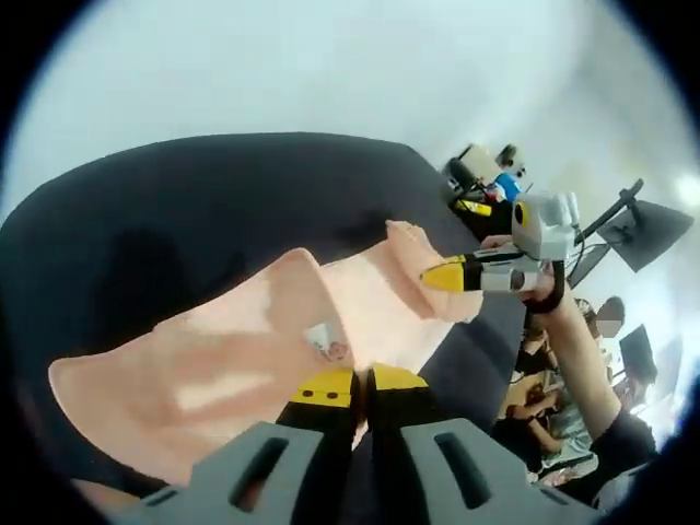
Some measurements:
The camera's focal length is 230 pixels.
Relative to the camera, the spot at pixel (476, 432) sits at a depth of 5 cm.
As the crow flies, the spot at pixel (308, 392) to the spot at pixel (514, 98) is 150 cm.
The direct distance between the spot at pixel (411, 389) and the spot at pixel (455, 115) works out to 101 cm.
